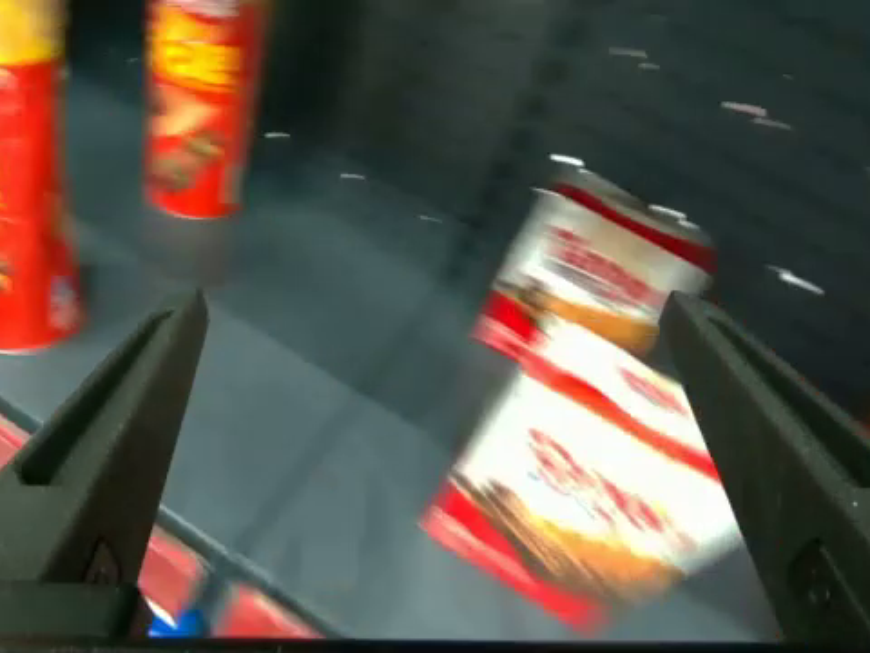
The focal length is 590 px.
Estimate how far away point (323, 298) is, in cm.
43.0
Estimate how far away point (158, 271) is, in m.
0.397
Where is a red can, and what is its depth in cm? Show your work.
Pixel: (207, 33)
Opposite edges: (151, 107), (253, 109)
Size in pixels = √((253 - 151)² + (109 - 107)²) = 102 px
Real size ≈ 6.9 cm
Depth = focal length · real size / size in pixels = 590 · 6.9 / 102 = 39.9 cm
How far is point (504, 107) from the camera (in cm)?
43.5
